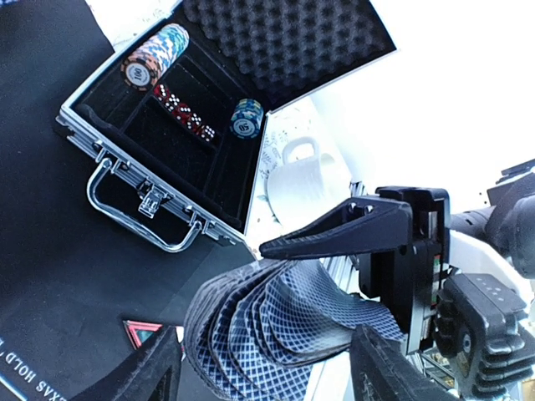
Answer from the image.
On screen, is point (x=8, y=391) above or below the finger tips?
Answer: below
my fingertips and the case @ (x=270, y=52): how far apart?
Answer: 33.2 cm
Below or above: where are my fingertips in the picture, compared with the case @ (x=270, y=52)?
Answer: below
